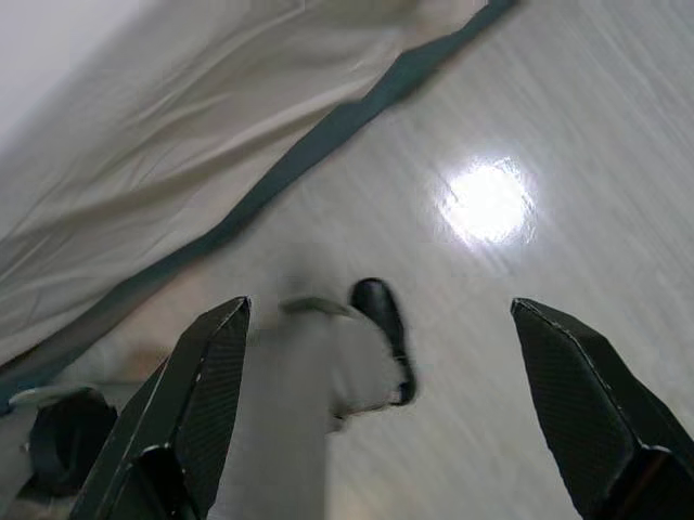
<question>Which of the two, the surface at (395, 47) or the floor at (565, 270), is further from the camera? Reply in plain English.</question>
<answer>I'd go with the floor at (565, 270).</answer>
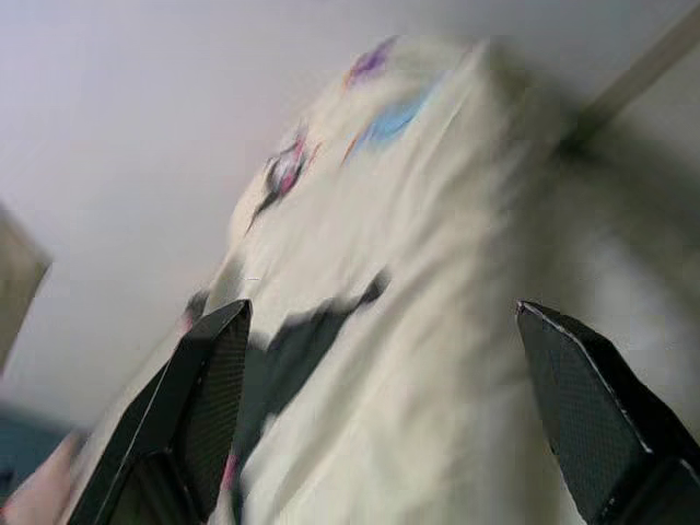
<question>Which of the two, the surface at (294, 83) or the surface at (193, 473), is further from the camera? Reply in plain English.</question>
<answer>I'd go with the surface at (294, 83).</answer>
